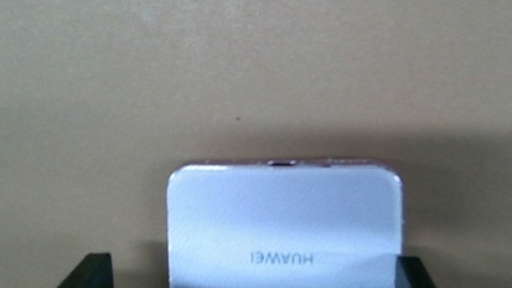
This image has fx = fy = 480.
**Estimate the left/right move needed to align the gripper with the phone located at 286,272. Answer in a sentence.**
The left/right gap between the gripper fingers and the phone located at 286,272 measures 0.010 m to the right.

